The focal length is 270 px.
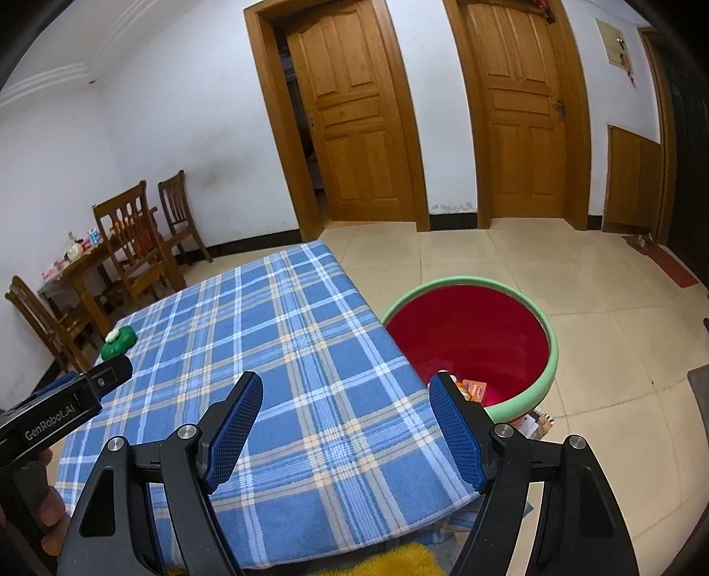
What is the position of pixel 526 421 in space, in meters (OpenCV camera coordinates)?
(0.337, 0.224, 0.404)

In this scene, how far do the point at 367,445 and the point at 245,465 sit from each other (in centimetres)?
11.1

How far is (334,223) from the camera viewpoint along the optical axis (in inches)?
93.90

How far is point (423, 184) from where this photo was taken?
168.6 centimetres

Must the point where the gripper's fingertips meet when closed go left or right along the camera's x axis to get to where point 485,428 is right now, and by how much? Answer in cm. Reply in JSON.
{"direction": "right", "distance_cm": 4.3}

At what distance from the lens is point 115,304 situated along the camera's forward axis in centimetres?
137.3

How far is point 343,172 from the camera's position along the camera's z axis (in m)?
2.09

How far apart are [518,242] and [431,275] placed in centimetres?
72.7

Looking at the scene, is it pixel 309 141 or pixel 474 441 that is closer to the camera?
pixel 474 441

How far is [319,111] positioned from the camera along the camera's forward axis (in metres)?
1.82

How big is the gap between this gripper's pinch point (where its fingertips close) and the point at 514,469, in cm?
8.7

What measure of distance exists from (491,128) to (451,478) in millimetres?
2138

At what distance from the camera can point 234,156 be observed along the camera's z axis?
1793 millimetres

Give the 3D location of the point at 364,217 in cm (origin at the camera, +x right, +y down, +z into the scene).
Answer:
(13.9, -73.2, 225.1)

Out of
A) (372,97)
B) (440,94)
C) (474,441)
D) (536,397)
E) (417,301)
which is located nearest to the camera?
(474,441)

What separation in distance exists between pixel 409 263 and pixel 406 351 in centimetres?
119.8

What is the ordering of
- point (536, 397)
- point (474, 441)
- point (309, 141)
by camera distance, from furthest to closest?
point (309, 141) > point (536, 397) > point (474, 441)

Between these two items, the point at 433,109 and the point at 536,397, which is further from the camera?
the point at 433,109

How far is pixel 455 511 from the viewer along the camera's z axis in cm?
14.7

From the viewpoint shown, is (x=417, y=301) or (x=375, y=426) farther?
(x=417, y=301)

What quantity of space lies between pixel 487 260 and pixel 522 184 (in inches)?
35.93

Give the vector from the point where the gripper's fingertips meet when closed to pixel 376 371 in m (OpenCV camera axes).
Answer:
(0.026, 0.031, 0.134)

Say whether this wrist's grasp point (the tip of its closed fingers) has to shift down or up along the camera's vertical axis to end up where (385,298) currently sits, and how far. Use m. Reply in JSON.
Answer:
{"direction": "up", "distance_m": 0.061}

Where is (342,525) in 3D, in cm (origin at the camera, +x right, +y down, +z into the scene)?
(-0.4, 15.8, 14.8)

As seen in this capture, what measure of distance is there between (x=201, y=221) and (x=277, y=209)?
814 millimetres

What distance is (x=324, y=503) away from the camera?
0.540ft

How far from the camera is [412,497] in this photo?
15.6 centimetres
